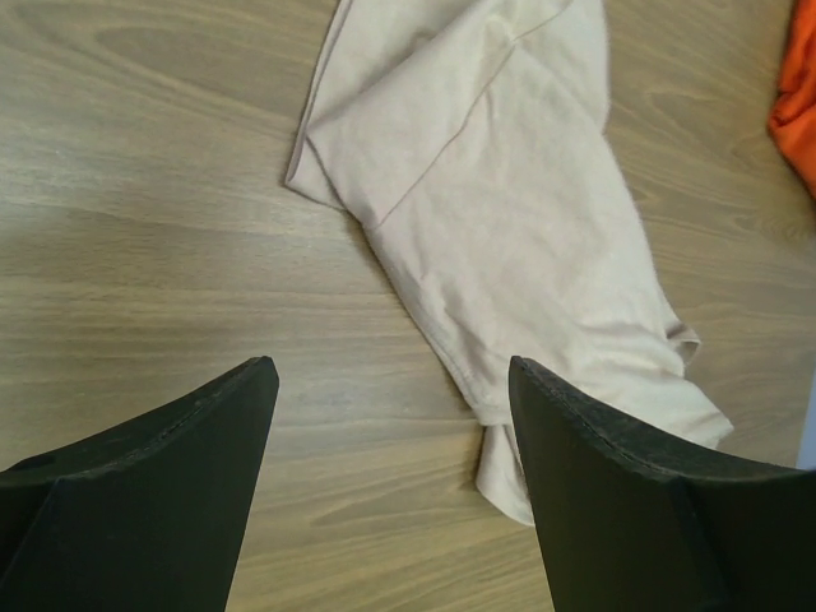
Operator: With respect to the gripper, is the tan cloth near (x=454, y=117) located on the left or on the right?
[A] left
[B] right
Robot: [B]
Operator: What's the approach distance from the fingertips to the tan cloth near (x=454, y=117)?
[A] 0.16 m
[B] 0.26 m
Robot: [A]
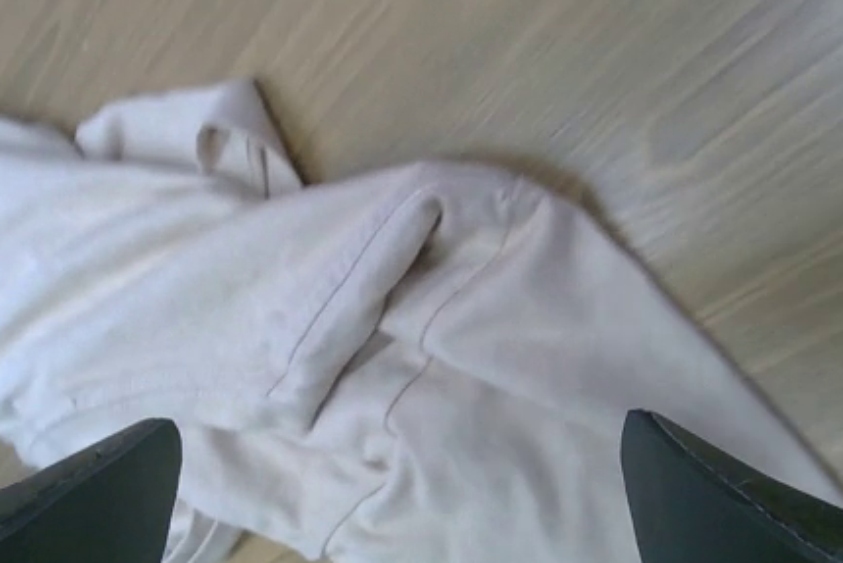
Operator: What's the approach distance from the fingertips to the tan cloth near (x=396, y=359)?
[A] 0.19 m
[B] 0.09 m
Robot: [B]
